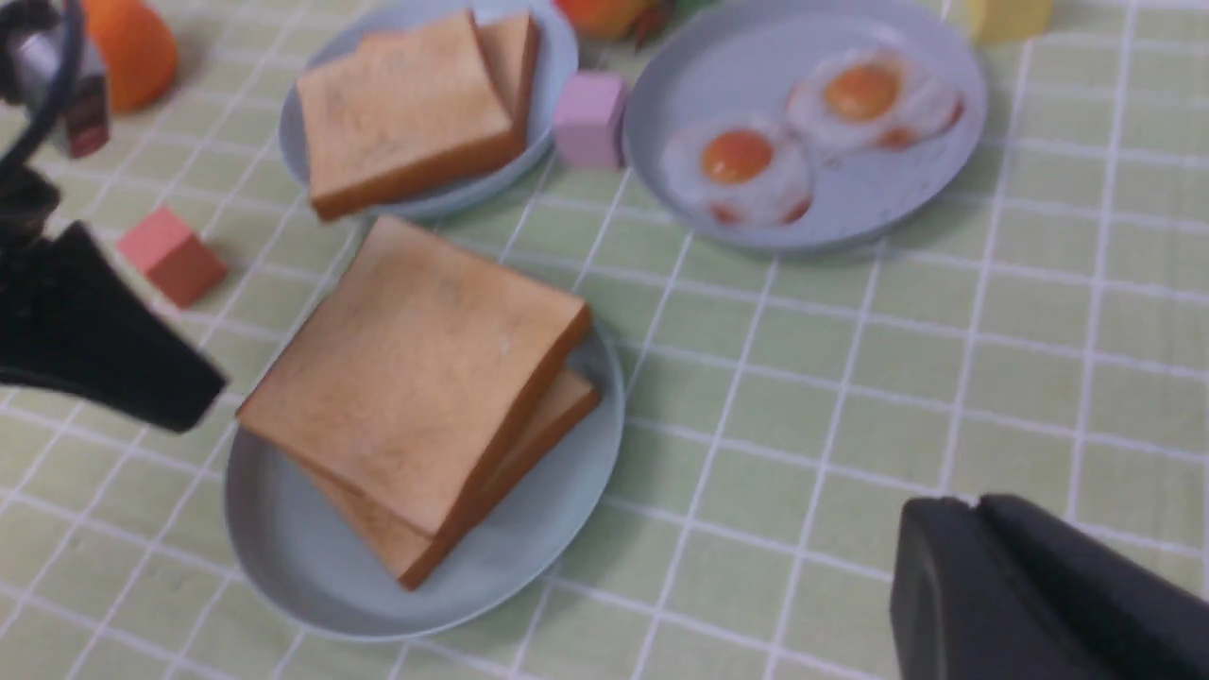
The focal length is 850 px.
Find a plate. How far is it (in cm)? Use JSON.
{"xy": [770, 39], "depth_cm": 50.8}
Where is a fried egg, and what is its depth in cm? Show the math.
Position in the image: (737, 166)
Opposite edges: (663, 170), (810, 170)
Apparent size = 810 - 663 = 147 px
True size ≈ 7.8 cm
Distance = focal length × true size / apparent size = 850 × 7.8 / 147 = 45.1 cm
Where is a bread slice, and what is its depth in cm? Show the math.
Position in the image: (409, 379)
Opposite edges: (339, 483), (485, 259)
Apparent size = √((485 - 339)² + (483 - 259)²) = 267 px
True size ≈ 11.7 cm
Distance = focal length × true size / apparent size = 850 × 11.7 / 267 = 37.2 cm
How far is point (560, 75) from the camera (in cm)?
52.3
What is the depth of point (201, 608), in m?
0.386
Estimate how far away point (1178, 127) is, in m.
0.429
